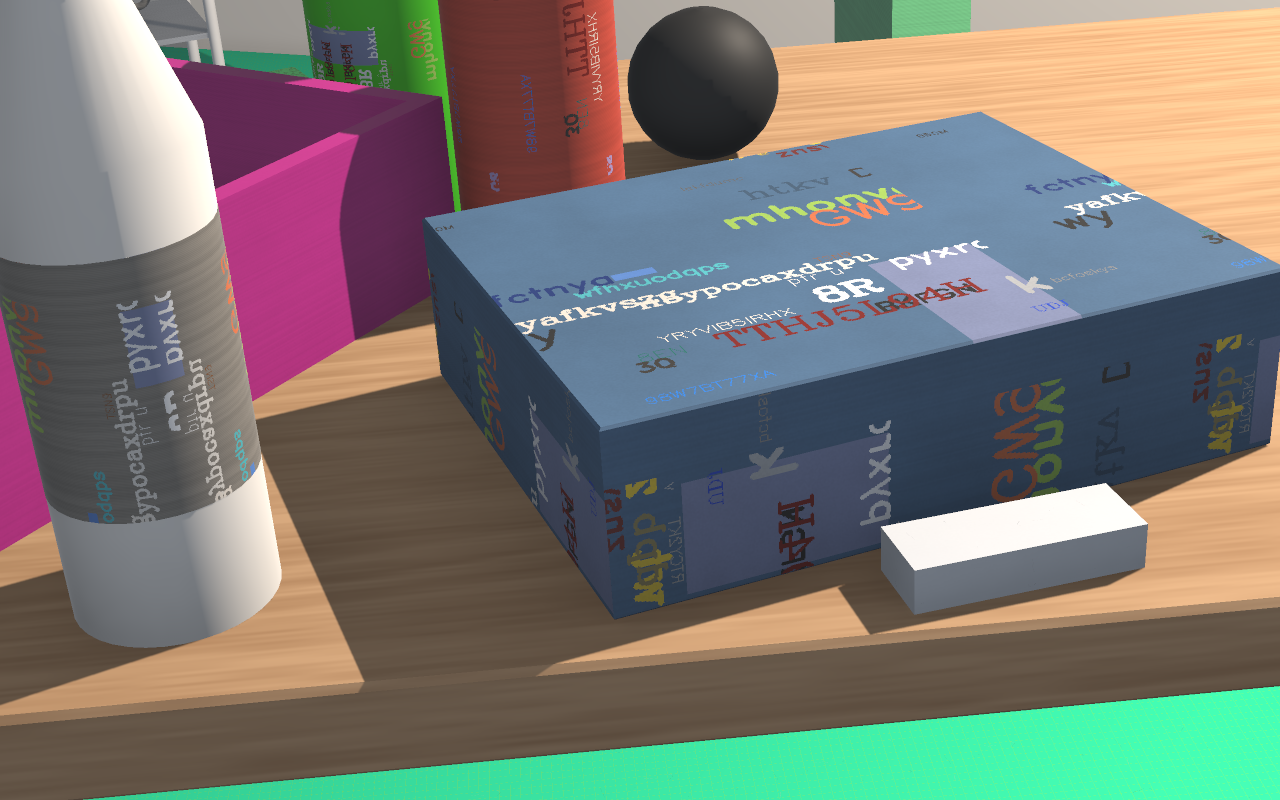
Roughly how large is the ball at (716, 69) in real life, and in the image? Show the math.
True size ≈ 6.7 cm
Edge pixels: (649, 137), (756, 29)
Size in pixels = sqrt((756 - 649)^2 + (137 - 29)^2) = 152 px
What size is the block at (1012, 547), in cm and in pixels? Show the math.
True size ≈ 7.4 cm
Edge pixels: (884, 573), (1145, 521)
Size in pixels = sqrt((1145 - 884)^2 + (573 - 521)^2) = 266 px
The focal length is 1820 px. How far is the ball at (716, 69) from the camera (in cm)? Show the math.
Distance = focal length * true size / size in pixels = 1820 * 6.7 / 152 = 80.2 cm
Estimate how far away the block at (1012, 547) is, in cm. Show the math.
Distance = focal length * true size / size in pixels = 1820 * 7.4 / 266 = 50.6 cm
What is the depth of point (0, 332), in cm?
54.3
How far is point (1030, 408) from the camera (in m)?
0.529
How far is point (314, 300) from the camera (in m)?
0.660
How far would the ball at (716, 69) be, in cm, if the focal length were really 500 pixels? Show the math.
Distance = focal length * true size / size in pixels = 500 * 6.7 / 152 = 22.0 cm
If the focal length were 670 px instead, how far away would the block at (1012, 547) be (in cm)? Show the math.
Distance = focal length * true size / size in pixels = 670 * 7.4 / 266 = 18.6 cm
